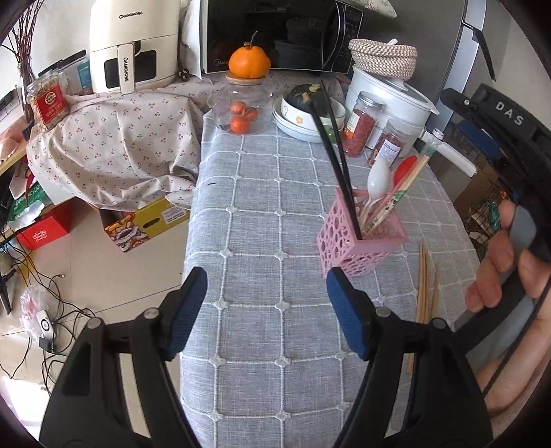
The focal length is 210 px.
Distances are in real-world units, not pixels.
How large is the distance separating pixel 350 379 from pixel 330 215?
208mm

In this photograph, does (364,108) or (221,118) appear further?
(221,118)

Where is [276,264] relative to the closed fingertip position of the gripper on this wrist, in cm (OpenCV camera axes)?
(1.4, 2.7, 14.0)

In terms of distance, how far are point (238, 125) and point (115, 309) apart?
588 mm

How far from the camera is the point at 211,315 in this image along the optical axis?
0.723 ft

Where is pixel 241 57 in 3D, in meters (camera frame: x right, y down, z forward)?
(-0.046, -0.292, 0.306)

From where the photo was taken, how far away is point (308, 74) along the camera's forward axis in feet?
1.709

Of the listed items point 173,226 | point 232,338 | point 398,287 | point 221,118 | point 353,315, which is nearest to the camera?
point 353,315

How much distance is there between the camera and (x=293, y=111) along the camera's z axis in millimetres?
393

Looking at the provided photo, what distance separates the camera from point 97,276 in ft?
1.607

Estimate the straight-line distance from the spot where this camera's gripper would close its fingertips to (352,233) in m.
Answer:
0.104

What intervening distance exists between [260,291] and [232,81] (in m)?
0.375

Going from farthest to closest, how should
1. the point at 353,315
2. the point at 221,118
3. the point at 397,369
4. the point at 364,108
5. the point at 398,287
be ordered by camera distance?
1. the point at 221,118
2. the point at 364,108
3. the point at 398,287
4. the point at 353,315
5. the point at 397,369

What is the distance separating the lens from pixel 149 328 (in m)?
0.063

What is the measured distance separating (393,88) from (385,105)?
0.045 m

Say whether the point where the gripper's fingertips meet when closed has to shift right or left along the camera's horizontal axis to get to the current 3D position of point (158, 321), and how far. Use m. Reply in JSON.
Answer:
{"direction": "left", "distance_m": 0.042}

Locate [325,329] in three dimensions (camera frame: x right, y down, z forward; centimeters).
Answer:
(7.2, 13.6, 22.2)

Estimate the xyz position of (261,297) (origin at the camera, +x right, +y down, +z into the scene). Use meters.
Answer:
(-0.005, 0.097, 0.241)

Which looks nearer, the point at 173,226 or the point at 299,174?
the point at 299,174

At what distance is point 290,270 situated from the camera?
0.878ft

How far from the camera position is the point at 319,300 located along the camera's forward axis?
0.805 feet

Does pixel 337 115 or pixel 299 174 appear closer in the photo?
pixel 299 174

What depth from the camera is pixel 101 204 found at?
1.455ft

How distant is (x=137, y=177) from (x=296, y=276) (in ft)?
1.499

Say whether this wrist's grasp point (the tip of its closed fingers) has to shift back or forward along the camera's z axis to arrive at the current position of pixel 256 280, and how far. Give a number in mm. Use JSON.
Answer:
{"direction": "forward", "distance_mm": 124}

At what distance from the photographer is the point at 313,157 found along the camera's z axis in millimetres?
411

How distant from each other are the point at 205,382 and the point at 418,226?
0.431 meters
